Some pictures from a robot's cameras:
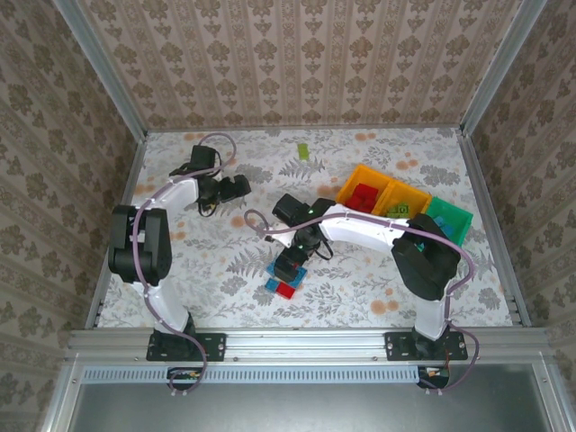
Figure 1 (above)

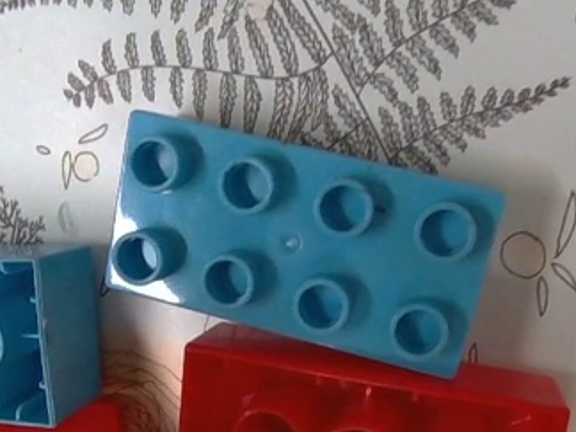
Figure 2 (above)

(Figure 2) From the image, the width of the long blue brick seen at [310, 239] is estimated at 3cm.
